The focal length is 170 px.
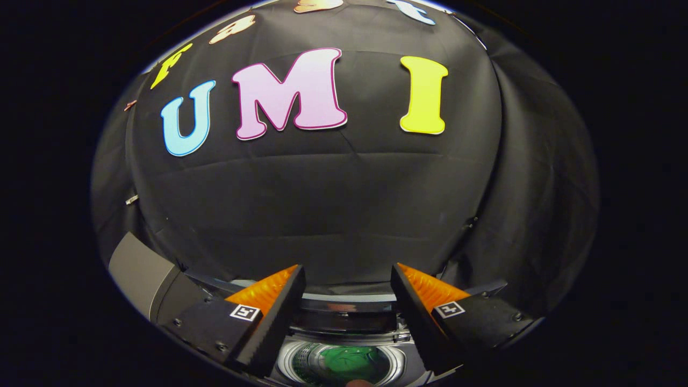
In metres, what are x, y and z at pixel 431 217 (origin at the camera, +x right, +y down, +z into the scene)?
(0.354, 0.105, 0.677)

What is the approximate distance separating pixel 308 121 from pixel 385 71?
31.9cm

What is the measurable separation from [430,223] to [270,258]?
789 mm

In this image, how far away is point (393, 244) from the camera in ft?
2.411

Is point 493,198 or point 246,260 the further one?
point 246,260

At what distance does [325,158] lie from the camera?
1.793 ft

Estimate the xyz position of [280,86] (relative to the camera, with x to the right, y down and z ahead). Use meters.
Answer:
(-0.219, -0.404, 0.407)

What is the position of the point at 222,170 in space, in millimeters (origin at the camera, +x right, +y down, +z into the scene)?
(-493, -118, 532)

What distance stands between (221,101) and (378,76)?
0.559m

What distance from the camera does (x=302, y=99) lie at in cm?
44.0

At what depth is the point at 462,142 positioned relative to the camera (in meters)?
0.529

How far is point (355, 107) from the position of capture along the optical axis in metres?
0.463

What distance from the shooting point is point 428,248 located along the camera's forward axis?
0.771m

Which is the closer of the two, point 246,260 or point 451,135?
point 451,135

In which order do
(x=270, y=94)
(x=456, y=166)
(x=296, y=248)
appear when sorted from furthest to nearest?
1. (x=296, y=248)
2. (x=456, y=166)
3. (x=270, y=94)

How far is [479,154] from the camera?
21.76 inches

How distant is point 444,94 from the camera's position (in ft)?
1.426

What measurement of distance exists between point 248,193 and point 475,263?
1.082 meters

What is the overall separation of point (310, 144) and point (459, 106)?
0.572 metres

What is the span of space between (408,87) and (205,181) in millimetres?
878

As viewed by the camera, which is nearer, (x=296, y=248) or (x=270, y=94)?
(x=270, y=94)

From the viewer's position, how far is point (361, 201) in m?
0.626

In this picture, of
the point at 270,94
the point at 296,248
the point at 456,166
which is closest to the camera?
the point at 270,94
